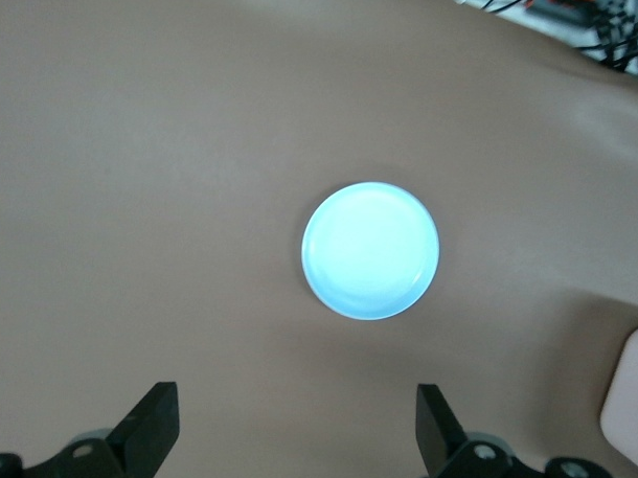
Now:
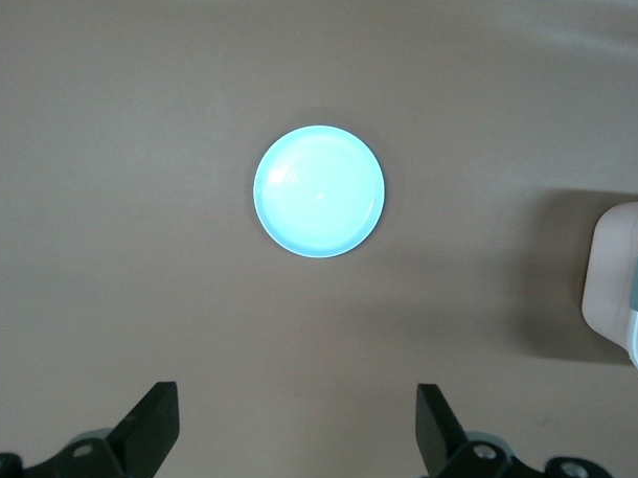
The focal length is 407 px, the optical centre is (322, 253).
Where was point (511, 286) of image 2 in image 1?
[536, 381]
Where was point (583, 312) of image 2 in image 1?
[601, 423]
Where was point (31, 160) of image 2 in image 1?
[67, 149]
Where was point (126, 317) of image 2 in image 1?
[131, 339]
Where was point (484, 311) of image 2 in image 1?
[505, 402]
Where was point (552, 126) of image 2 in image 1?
[605, 234]
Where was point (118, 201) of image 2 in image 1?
[153, 213]
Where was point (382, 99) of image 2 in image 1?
[451, 172]
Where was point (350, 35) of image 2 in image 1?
[434, 101]
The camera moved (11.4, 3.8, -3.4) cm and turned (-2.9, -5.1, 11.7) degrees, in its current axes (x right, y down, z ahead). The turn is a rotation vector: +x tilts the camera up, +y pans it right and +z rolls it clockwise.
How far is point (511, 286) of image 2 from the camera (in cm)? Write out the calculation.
Match in image 1: (536, 381)
Lens distortion: small
Corrected for the turn = (536, 381) rotated by (2.9, 5.1, -11.7) degrees = (602, 314)
Shift in x = 602 - 511 = 91 px
Pixels from centre = 602 - 322 = 280 px
Depth = (focal length * move right - pixels from centre * move ahead) / shift = (407 * 11.4 - 280 * (-3.4)) / 91 = (4639.8 - (-952)) / 91 = 5591.8 / 91 = 61.4 cm
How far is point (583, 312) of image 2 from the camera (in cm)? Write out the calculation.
Match in image 1: (601, 423)
Lens distortion: small
Corrected for the turn = (601, 423) rotated by (2.9, 5.1, -11.7) degrees = (681, 344)
Shift in x = 681 - 583 = 98 px
Pixels from centre = 681 - 322 = 359 px
Depth = (focal length * move right - pixels from centre * move ahead) / shift = (407 * 11.4 - 359 * (-3.4)) / 98 = (4639.8 - (-1220.6)) / 98 = 5860.4 / 98 = 59.8 cm
